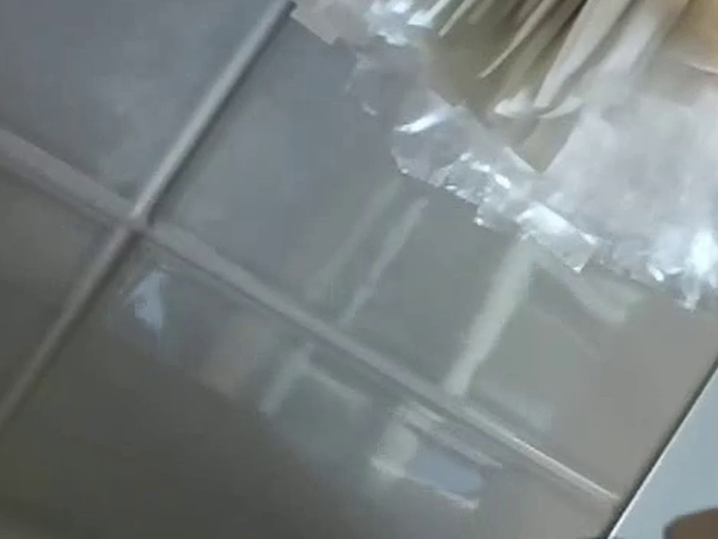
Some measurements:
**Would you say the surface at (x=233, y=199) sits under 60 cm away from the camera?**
Yes.

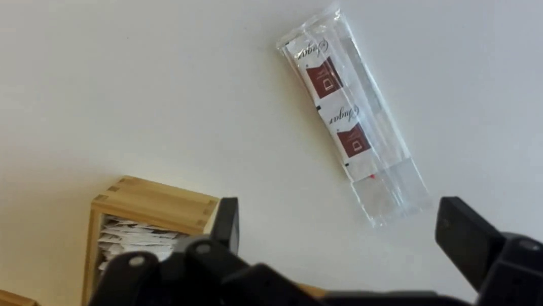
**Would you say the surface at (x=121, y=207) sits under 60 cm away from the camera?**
Yes.

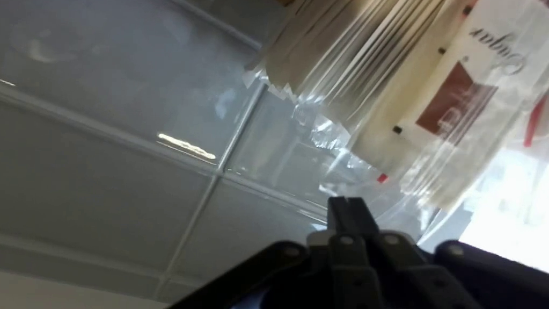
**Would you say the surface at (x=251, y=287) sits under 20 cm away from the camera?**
Yes.

